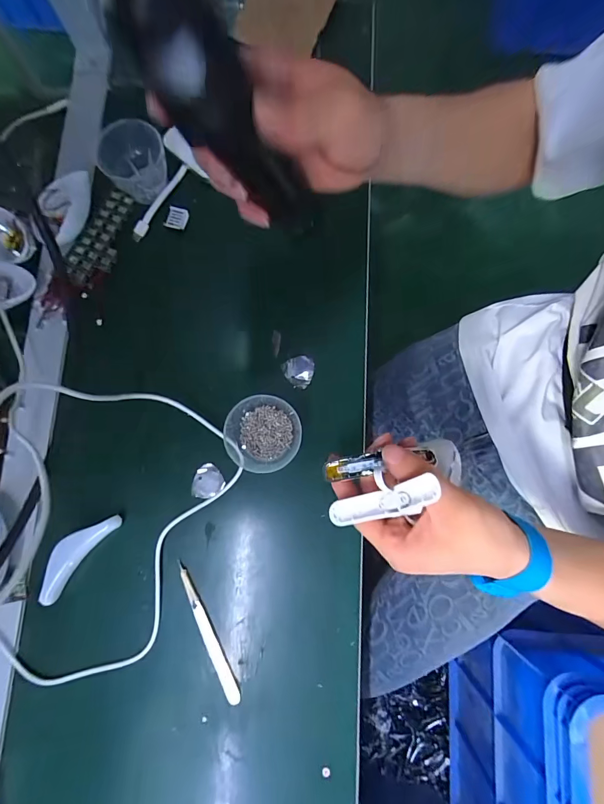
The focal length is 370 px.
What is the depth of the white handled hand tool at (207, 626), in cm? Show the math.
Opposite edges: (180, 562), (238, 704)
True size across the line of sight ≈ 13.5 cm
Size in pixels = √((238 - 180)² + (704 - 562)²) = 153 px
Distance = focal length × true size / size in pixels = 370 × 13.5 / 153 = 32.6 cm
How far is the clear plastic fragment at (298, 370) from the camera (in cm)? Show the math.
Opposite edges: (302, 355), (302, 389)
True size across the line of sight ≈ 3.4 cm
Size in pixels = 389 - 355 = 34 px
Distance = focal length × true size / size in pixels = 370 × 3.4 / 34 = 37.0 cm
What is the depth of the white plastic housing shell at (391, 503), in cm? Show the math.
Opposite edges: (330, 521), (441, 486)
True size across the line of sight ≈ 8.0 cm
Size in pixels = √((441 - 330)² + (521 - 486)²) = 116 px
Distance = focal length × true size / size in pixels = 370 × 8.0 / 116 = 25.5 cm
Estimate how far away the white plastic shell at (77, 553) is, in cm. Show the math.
Opposite edges: (118, 514), (40, 605)
True size across the line of sight ≈ 10.7 cm
Size in pixels = √((118 - 40)² + (605 - 514)²) = 120 px
Distance = focal length × true size / size in pixels = 370 × 10.7 / 120 = 33.0 cm
